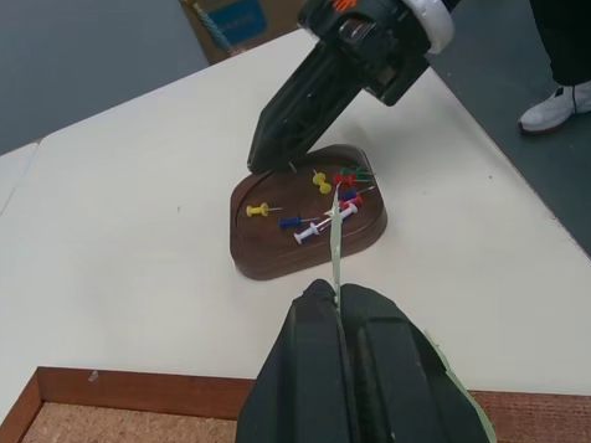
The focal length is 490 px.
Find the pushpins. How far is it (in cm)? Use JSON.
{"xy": [324, 184], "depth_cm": 28.1}
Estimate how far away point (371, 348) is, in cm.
7.0
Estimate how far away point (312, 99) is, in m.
0.235
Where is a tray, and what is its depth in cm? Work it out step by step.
Location: (261, 238)
Endpoints: (230, 236), (377, 187)
Span in pixels = √((377 - 230)² + (236 - 187)²) = 155 px
True span ≈ 8.8 cm
Distance from the camera = focal length × true span / span in pixels = 490 × 8.8 / 155 = 27.8 cm
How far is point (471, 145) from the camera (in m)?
0.285
